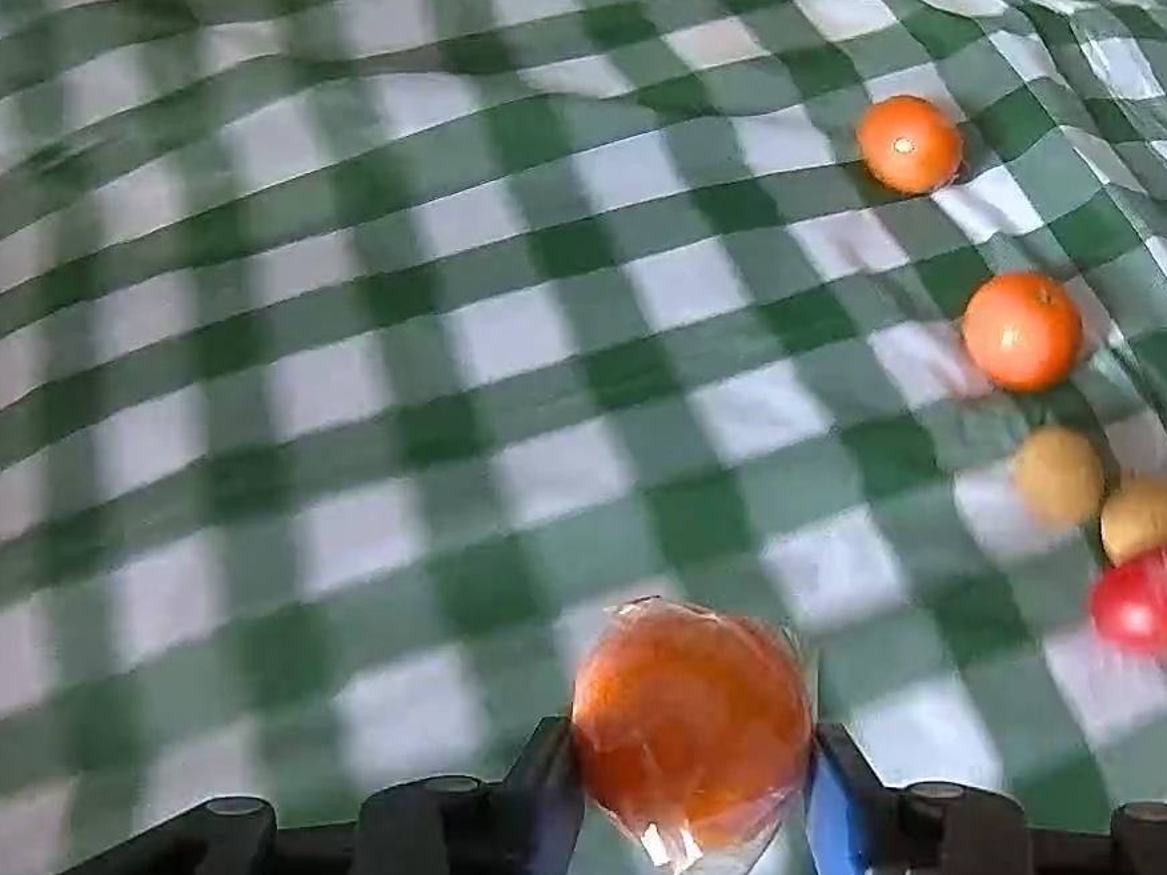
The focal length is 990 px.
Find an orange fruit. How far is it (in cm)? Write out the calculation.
Location: (1018, 321)
Endpoints: (985, 282), (1058, 379)
Size in the image = sqrt((1058 - 985)**2 + (379 - 282)**2) = 121 px
Actual size ~ 3.8 cm
Distance from the camera = focal length * actual size / size in the image = 990 * 3.8 / 121 = 31.1 cm
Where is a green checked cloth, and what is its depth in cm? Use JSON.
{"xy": [271, 225], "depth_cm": 33.0}
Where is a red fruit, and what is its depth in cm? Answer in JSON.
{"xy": [1151, 603], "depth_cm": 25.0}
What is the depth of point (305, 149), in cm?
33.1
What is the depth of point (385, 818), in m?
0.090
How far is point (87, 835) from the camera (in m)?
0.219
